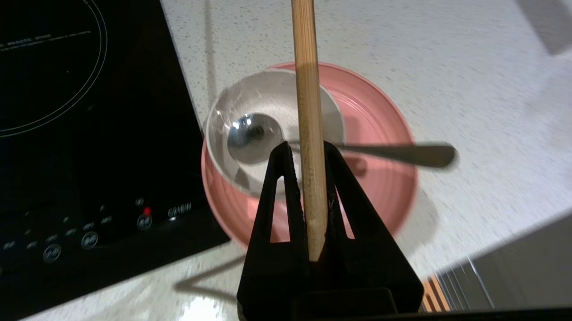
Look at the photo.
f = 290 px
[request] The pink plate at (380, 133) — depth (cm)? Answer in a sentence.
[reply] The pink plate at (380, 133) is at a depth of 27.6 centimeters.
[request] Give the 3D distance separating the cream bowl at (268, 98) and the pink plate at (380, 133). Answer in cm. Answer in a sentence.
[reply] The segment joining the cream bowl at (268, 98) and the pink plate at (380, 133) has a length of 11.1 centimeters.
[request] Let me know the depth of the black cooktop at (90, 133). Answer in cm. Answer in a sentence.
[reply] From the look of it, the black cooktop at (90, 133) is 27.7 centimeters from the camera.
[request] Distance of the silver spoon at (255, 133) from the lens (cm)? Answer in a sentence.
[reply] The silver spoon at (255, 133) lies at roughly 27.1 centimeters from the camera.
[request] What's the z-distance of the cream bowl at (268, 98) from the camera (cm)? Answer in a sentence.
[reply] Looking through the camera, the cream bowl at (268, 98) is about 26.7 centimeters away.
